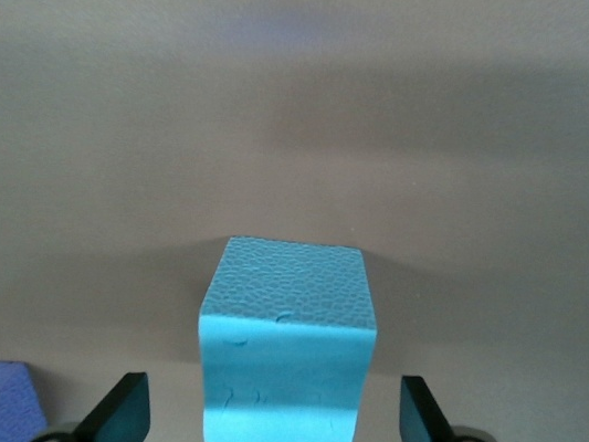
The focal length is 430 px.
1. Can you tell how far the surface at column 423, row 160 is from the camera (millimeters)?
roughly 176 millimetres
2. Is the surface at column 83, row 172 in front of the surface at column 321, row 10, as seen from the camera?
no
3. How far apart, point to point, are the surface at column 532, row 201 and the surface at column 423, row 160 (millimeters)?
roughly 52 millimetres
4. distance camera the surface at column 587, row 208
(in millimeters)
roughly 180 millimetres
